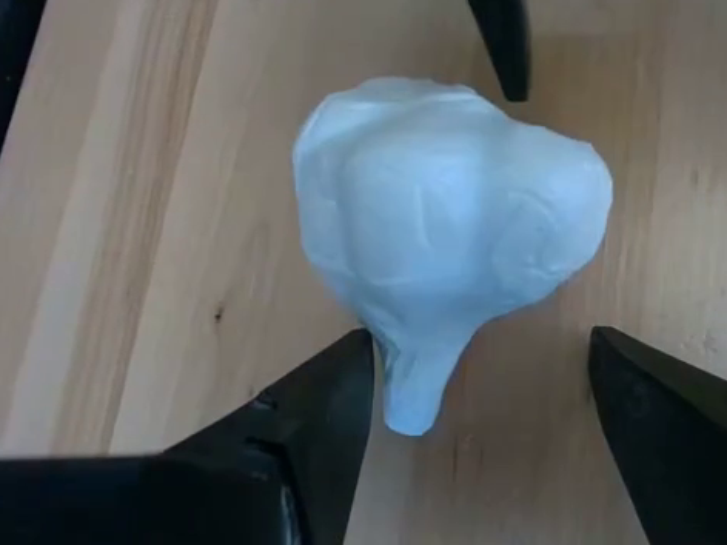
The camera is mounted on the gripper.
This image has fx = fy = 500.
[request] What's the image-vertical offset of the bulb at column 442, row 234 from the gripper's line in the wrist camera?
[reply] up by 0.034 m
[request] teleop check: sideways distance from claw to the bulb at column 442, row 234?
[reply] left by 0.009 m
